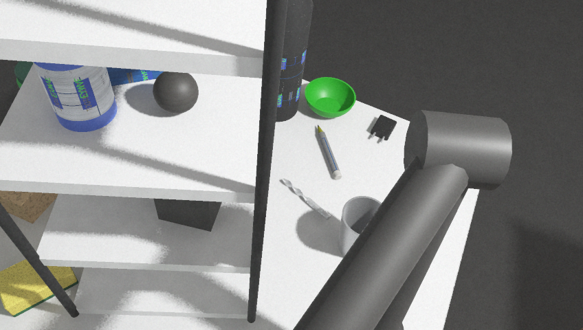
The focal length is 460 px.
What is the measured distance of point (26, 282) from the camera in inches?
24.42

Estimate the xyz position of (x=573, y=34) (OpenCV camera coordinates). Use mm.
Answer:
(1427, -659, 2324)

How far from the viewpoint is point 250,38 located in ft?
0.979

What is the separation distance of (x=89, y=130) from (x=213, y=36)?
0.198 metres

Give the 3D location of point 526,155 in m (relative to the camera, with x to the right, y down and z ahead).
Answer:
(0.910, -0.039, 1.775)

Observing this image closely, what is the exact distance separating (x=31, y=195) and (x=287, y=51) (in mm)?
451

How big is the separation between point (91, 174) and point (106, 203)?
0.549 feet

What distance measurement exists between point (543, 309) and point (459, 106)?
0.857 m

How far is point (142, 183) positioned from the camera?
39.9cm

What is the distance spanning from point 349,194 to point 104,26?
0.573 metres

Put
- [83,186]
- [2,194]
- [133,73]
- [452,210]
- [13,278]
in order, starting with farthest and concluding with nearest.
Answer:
[2,194] > [13,278] > [133,73] > [83,186] > [452,210]

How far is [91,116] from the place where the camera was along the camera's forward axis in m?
0.417

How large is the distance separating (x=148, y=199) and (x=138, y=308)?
0.171 metres

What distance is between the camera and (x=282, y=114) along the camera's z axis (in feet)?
2.879

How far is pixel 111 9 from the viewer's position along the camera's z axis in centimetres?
30.3

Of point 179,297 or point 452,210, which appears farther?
point 179,297

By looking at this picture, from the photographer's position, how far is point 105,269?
2.161 feet

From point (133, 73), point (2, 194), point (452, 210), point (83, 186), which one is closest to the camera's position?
point (452, 210)

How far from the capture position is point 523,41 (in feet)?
7.360

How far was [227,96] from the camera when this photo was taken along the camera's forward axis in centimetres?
47.5

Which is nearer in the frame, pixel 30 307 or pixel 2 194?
pixel 30 307

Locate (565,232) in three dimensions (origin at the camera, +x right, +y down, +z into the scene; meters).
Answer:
(0.936, 0.229, 1.569)
